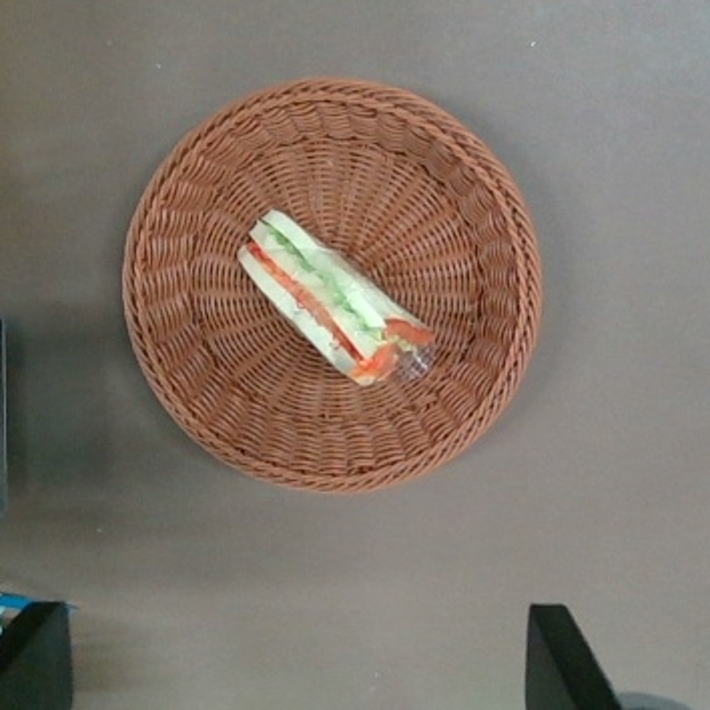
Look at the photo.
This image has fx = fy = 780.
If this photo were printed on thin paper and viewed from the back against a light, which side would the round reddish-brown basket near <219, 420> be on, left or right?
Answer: right
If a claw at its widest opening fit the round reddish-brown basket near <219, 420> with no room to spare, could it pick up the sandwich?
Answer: yes
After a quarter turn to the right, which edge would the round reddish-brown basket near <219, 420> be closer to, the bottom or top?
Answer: top
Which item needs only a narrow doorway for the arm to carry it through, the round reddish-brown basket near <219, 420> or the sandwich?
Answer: the sandwich
